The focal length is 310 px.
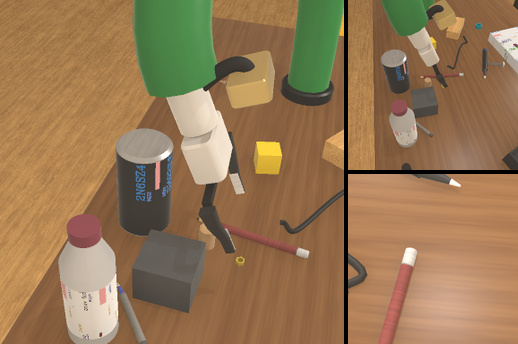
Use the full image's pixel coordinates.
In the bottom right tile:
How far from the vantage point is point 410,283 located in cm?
24.0

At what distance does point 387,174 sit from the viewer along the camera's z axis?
276 mm

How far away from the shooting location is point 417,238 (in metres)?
0.253

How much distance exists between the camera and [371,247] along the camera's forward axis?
252 mm

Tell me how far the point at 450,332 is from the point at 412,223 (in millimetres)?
96

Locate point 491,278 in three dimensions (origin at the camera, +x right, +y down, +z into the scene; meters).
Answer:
(0.046, 0.015, 0.239)

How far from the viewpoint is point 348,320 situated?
0.764 feet

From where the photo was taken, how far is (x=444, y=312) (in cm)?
23.2

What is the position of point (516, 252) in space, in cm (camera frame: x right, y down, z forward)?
(6.8, -0.5, 24.5)

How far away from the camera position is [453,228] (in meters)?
0.255

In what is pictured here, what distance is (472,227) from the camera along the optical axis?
255 millimetres
